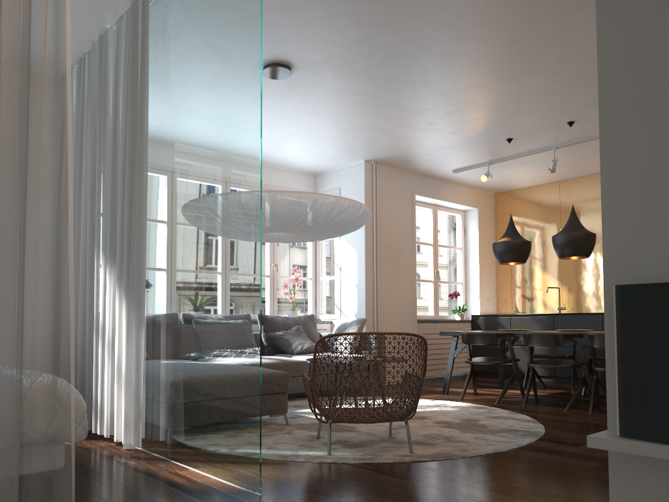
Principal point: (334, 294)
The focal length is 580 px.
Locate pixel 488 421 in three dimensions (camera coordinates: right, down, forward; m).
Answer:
(1.18, 0.98, 4.42)

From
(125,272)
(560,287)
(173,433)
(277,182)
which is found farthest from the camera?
(560,287)

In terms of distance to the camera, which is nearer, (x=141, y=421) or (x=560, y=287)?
(x=141, y=421)

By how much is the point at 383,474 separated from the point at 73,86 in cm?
375

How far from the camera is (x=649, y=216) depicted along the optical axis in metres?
0.44

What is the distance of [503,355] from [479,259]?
221 centimetres

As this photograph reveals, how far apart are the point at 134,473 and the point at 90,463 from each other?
1.30 feet

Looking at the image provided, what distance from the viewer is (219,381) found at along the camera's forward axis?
2.87 m

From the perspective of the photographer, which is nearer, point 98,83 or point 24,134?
point 24,134

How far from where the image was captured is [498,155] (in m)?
7.00

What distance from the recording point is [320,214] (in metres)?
4.01

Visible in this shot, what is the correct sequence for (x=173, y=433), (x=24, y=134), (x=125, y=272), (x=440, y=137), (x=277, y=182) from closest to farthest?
(x=24, y=134) → (x=173, y=433) → (x=125, y=272) → (x=440, y=137) → (x=277, y=182)

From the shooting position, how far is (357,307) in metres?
7.18

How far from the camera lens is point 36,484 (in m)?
1.97

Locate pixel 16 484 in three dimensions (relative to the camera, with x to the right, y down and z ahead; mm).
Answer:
(-1057, 632, 1922)

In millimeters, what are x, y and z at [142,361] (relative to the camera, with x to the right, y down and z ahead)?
(-1117, 387, 3355)

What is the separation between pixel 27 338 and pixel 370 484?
64.2 inches

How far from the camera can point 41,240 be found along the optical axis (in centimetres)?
202

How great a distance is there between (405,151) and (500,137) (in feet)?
3.61

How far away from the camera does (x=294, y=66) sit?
4.55 m

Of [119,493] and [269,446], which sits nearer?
[119,493]

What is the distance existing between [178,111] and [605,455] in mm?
3151

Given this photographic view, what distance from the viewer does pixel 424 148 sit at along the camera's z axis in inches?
263
